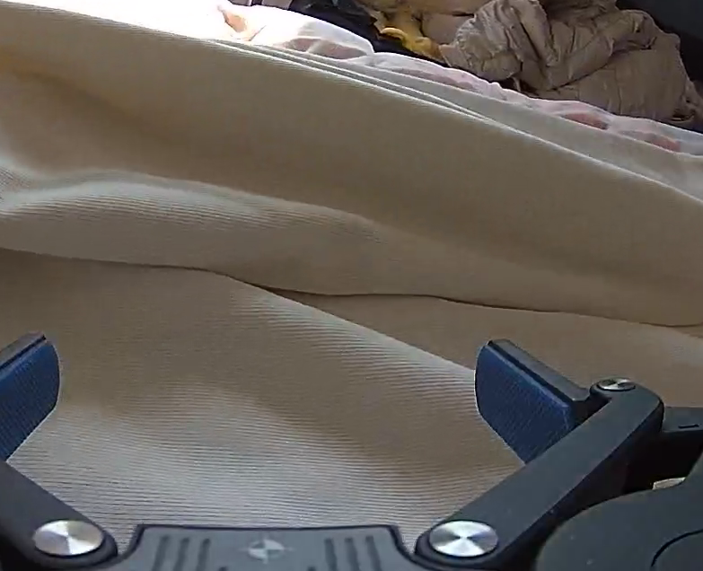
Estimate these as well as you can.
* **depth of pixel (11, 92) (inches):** 8.7
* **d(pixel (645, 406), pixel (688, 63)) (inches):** 75.1
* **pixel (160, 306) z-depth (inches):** 8.6
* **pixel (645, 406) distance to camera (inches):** 3.7
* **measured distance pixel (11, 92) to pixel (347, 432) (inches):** 6.8
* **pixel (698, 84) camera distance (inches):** 64.3
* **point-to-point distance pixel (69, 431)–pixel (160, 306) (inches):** 2.4
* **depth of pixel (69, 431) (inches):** 6.7
